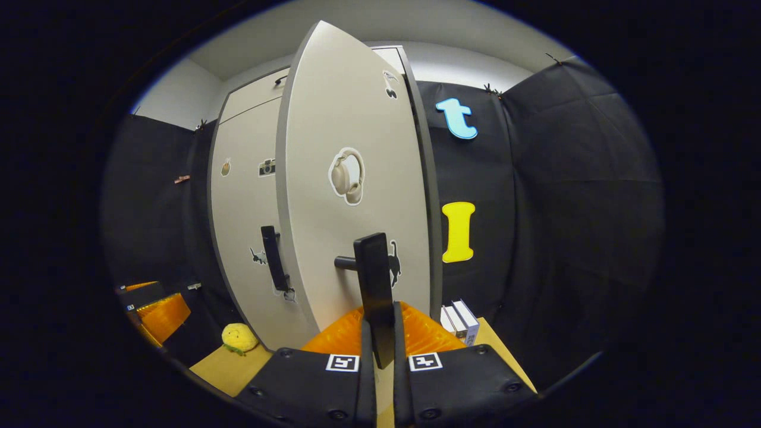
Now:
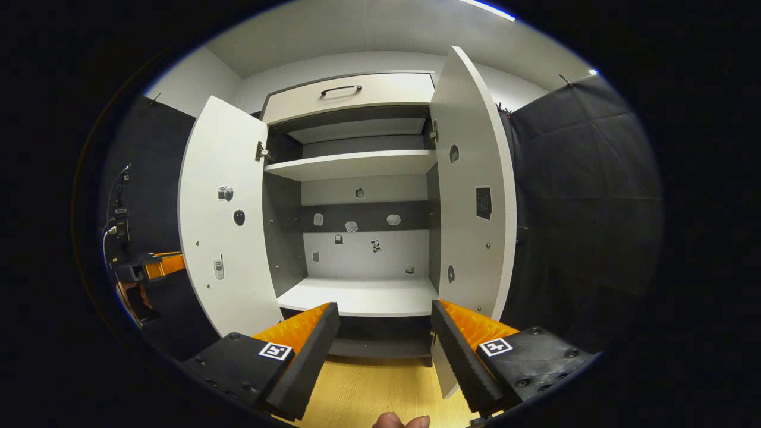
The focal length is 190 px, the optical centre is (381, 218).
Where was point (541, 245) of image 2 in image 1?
[543, 237]
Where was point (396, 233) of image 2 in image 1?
hidden
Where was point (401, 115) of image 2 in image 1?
hidden
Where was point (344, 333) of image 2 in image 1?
hidden
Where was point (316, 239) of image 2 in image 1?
hidden
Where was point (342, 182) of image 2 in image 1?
hidden
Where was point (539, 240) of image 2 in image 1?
[541, 231]
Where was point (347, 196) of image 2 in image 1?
hidden
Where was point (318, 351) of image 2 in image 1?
on the gripper
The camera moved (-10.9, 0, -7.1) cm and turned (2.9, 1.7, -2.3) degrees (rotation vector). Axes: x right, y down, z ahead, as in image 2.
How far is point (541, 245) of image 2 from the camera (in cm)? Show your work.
Same point in image 1: (543, 237)
Lens distortion: too large to triangulate
Estimated depth ≈ 65.7 cm
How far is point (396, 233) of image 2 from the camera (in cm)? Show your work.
Same point in image 1: hidden, so can't triangulate
Estimated depth ≈ 68.4 cm
